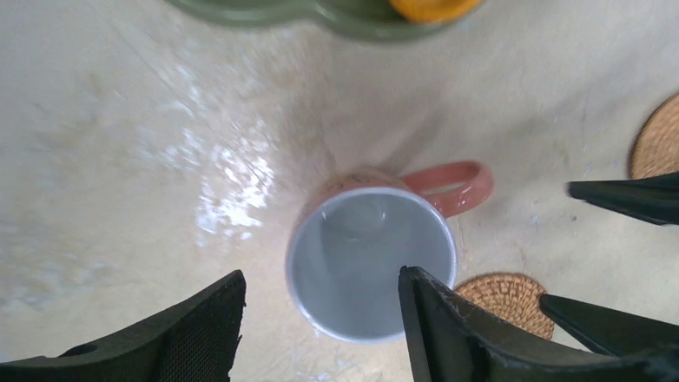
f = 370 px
### Does the terracotta cup lie left or right of the jaws?
right

### Q: how far are the fingertips from the woven brown coaster located at [504, 293] in m? Roughly is fine. Number only.
0.21

### What is the forward (approach-axis) distance from the jaw tips to the terracotta cup in m? Roughly is fine. Number only.
0.09

